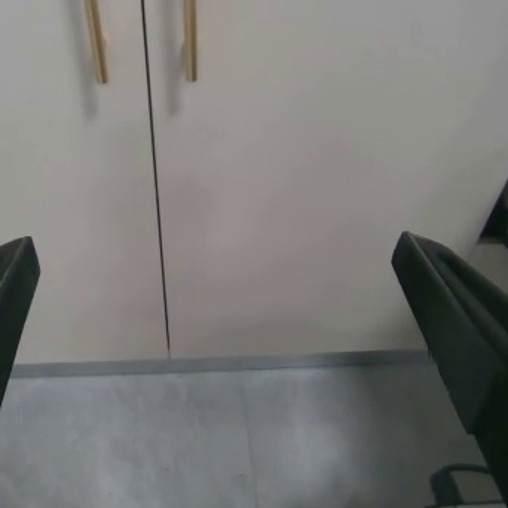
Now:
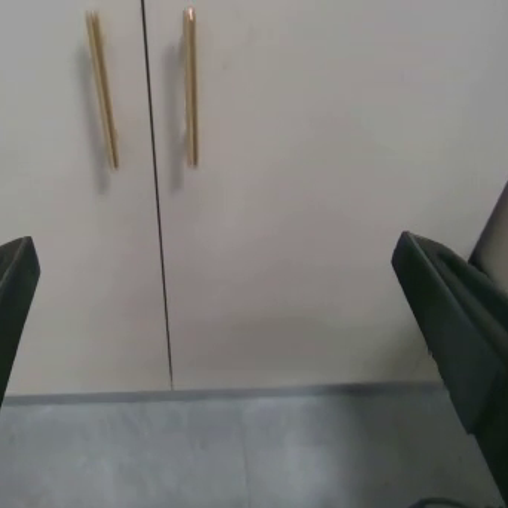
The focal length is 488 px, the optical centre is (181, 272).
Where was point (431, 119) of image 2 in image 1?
[459, 33]
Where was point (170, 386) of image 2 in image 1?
[167, 355]
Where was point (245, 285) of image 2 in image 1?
[249, 236]
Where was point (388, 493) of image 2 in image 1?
[402, 470]
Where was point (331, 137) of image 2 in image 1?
[347, 54]
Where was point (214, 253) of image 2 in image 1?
[215, 197]
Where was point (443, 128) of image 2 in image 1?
[472, 45]
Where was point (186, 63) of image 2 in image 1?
out of view
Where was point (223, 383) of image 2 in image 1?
[224, 352]
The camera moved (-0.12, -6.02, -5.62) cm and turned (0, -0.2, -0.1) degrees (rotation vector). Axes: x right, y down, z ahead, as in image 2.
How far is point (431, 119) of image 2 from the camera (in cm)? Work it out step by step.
Match in image 1: (459, 33)
Lens distortion: small
Without the rotation = (459, 33) rotated by (0, 0.2, 0.1) degrees = (462, 33)
Shift in y = 33 - 119 = -86 px
Pixels from centre = 33 - 272 = -239 px
Depth = (focal length · move down - pixels from centre · move ahead) / shift = (488 · (-6.02) - (-239) · (-5.62)) / (-86) = (-2937.76 - 1343.18) / (-86) = -4280.94 / (-86) = 49.8 cm
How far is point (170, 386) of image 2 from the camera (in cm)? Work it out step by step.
Match in image 1: (167, 355)
Lens distortion: small
Without the rotation = (167, 355) rotated by (0, 0.2, 0.1) degrees = (169, 355)
Shift in y = 355 - 386 = -31 px
Pixels from centre = 355 - 272 = 83 px
Depth = (focal length · move down - pixels from centre · move ahead) / shift = (488 · (-6.02) - 83 · (-5.62)) / (-31) = (-2937.76 - (-466.46)) / (-31) = -2471.3 / (-31) = 79.7 cm
